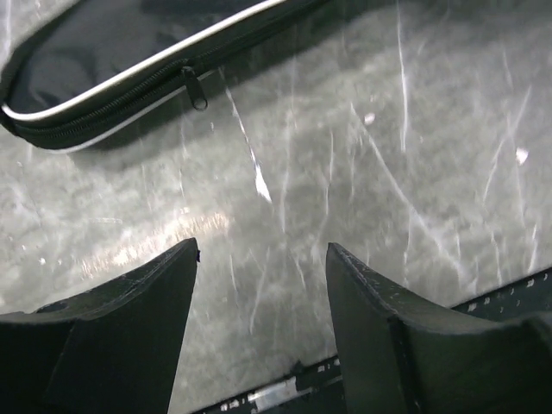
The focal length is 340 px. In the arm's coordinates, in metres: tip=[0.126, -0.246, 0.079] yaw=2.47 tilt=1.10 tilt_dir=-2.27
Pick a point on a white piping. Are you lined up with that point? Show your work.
White piping: pixel (79, 99)
Spot straight below the gripper: (259, 259)
Gap right in the image ~ -0.102 m
Gap up in the image ~ 0.082 m
Image right, in the arm's axes = (cos(yaw), sin(yaw)) = (cos(2.47), sin(2.47)) = (-0.783, 0.622)
Image up, in the arm's axes = (-sin(yaw), cos(yaw)) = (-0.622, -0.783)
Move = gap right * image right + gap up * image up = -0.102 * (-0.783, 0.622) + 0.082 * (-0.622, -0.783) = (0.029, -0.128) m
New position = tip + move = (0.126, -0.246) + (0.029, -0.128) = (0.155, -0.374) m
Distance to move = sqrt(0.029**2 + (-0.128)**2) = 0.131 m
Lined up (within 0.02 m)? 0.131 >= 0.02, so no
